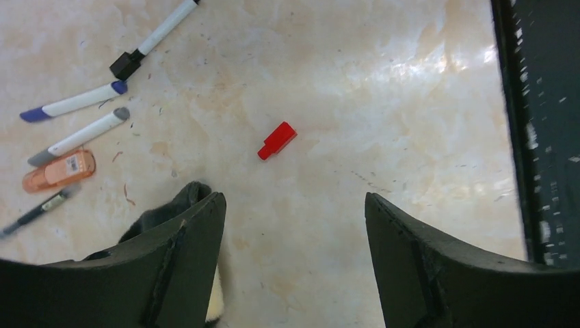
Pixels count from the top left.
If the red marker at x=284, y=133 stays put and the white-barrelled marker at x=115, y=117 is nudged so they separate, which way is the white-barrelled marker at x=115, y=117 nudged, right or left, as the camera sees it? left
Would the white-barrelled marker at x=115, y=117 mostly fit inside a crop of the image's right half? no
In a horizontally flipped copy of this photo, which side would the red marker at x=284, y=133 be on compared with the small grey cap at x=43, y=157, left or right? left
